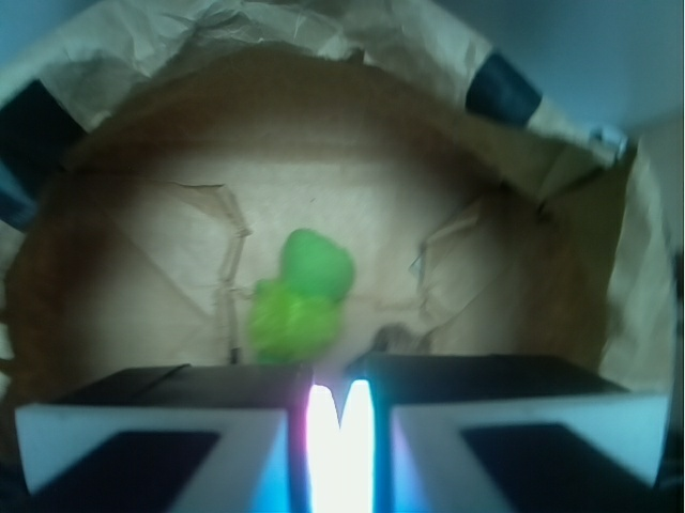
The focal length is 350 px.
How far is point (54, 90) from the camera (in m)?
0.095
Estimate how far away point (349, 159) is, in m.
0.189
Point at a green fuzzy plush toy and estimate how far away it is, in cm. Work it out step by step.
Location: (295, 314)
Opposite edges: (256, 287), (340, 311)
Span in the image = √((340 − 256)² + (311 − 287)²) = 87 px
True span ≈ 4.2 cm
Distance from the camera = focal length × true span ÷ span in the image = 350 × 4.2 ÷ 87 = 16.9 cm
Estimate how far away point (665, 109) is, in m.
0.183
